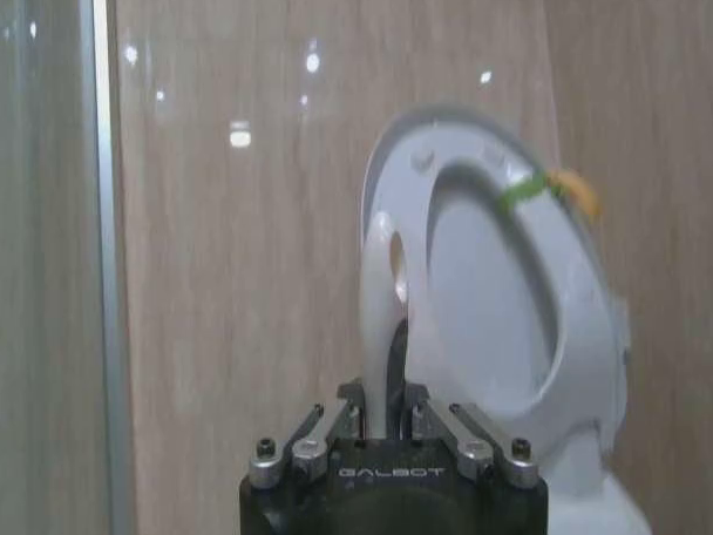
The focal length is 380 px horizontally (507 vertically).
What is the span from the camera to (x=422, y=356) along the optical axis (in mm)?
489

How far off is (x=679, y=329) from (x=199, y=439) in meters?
1.000

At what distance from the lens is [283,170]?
0.860 meters

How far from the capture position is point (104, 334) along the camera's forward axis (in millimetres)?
686

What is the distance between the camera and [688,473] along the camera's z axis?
77.7 cm

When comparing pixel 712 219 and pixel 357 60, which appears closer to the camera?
pixel 712 219

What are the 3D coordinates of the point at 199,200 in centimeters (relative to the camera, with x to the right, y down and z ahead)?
(-32.9, -10.6, 80.7)

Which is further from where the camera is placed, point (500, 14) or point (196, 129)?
point (500, 14)

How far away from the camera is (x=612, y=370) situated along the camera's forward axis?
53.4 cm

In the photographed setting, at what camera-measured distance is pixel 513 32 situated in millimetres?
1075

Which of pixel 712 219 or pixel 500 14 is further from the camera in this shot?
pixel 500 14

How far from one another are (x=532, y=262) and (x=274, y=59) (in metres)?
0.654

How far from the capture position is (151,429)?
71.7 centimetres

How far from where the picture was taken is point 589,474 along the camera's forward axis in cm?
50.7

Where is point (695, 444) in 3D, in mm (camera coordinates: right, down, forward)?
(704, 275, 762)

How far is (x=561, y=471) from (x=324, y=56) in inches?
31.61

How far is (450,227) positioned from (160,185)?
0.587 metres
